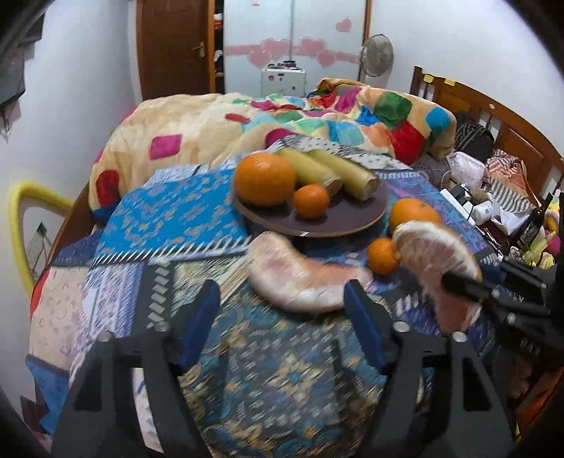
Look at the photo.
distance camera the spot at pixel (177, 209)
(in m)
0.249 m
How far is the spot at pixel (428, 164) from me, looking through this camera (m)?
0.635 m
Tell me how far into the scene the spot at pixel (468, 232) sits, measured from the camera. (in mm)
226 mm
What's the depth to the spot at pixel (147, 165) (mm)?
459 mm
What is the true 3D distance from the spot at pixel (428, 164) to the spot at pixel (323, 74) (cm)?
167.6 cm
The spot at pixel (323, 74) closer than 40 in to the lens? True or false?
false
